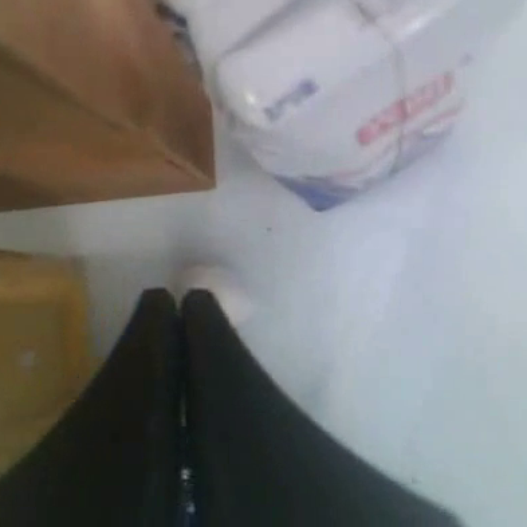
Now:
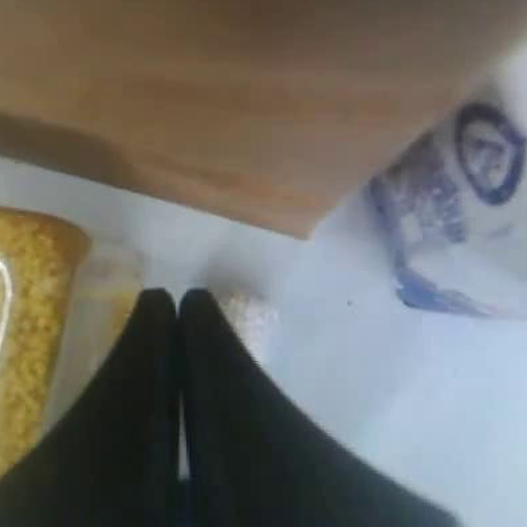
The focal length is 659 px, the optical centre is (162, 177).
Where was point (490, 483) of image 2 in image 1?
[440, 348]
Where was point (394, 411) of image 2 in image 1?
[334, 315]
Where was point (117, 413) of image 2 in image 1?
on the gripper
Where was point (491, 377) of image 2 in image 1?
[408, 252]
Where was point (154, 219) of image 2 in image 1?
[77, 228]
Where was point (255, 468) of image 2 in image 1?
on the gripper
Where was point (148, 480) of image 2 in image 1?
on the gripper
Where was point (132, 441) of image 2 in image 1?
on the gripper
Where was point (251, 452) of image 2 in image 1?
on the gripper
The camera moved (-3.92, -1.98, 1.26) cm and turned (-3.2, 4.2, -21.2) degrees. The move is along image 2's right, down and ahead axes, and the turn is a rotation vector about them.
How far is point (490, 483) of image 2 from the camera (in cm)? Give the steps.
In image 1: (440, 348)
Lens distortion: small
With the camera's turn undone = (440, 348) rotated by (3.2, -4.2, 21.2) degrees = (312, 383)
Disparity in x = 312 - 490 = -178 px
Pixels from centre = 312 - 162 = 150 px
Depth = (focal length * move right - pixels from centre * move ahead) / disparity = (659 * (-3.92) - 150 * 1.26) / (-178) = (-2583.28 - 189) / (-178) = -2772.28 / (-178) = 15.6 cm
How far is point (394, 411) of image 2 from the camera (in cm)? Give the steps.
In image 1: (334, 315)
Lens distortion: small
With the camera's turn undone = (334, 315) rotated by (3.2, -4.2, 21.2) degrees = (230, 319)
Disparity in x = 230 - 394 = -164 px
Pixels from centre = 230 - 162 = 68 px
Depth = (focal length * move right - pixels from centre * move ahead) / disparity = (659 * (-3.92) - 68 * 1.26) / (-164) = (-2583.28 - 85.68) / (-164) = -2668.96 / (-164) = 16.3 cm
